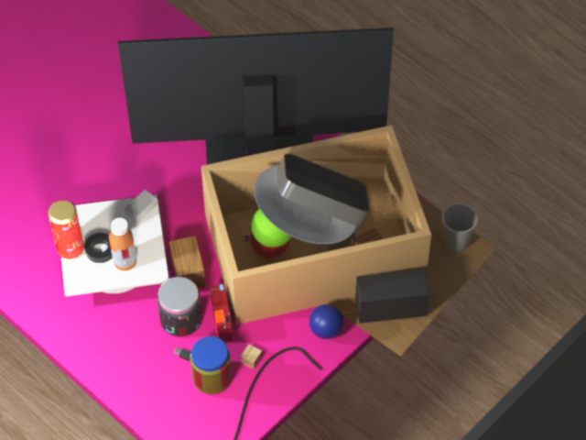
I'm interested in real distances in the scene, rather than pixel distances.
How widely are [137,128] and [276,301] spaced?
452mm

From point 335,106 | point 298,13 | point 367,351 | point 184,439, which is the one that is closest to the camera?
point 184,439

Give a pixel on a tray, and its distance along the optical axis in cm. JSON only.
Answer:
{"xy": [323, 190], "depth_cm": 322.4}

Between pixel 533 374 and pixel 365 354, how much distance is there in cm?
107.1

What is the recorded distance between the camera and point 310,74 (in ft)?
10.590

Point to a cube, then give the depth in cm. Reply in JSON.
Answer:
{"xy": [251, 357], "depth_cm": 317.3}

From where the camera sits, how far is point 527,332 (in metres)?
3.924

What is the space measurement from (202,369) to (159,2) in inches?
37.99

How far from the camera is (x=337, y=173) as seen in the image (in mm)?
3244

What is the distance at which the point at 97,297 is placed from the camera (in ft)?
10.755

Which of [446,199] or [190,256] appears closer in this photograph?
[190,256]

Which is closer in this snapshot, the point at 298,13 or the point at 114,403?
the point at 114,403

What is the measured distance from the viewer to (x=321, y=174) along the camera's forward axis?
3.244 m

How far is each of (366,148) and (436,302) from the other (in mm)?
330

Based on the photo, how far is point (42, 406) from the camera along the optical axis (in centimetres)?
382.4

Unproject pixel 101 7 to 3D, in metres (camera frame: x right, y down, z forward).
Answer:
(-0.417, -0.461, 3.675)

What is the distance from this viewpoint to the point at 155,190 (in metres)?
3.414

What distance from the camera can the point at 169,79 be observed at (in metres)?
3.214

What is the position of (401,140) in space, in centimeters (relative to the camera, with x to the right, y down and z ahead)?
(27.1, -19.8, 422.3)
